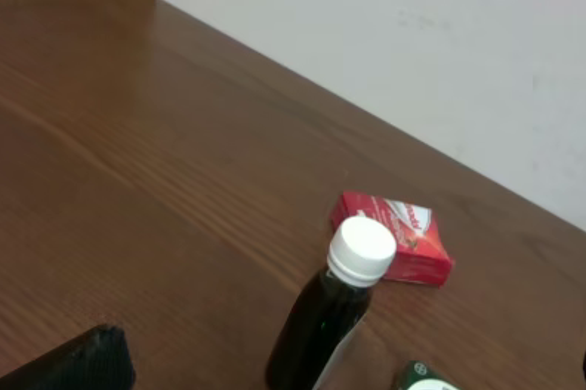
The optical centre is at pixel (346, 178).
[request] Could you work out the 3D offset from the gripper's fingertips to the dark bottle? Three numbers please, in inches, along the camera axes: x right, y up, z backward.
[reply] (-0.2, -1.0, -5.3)
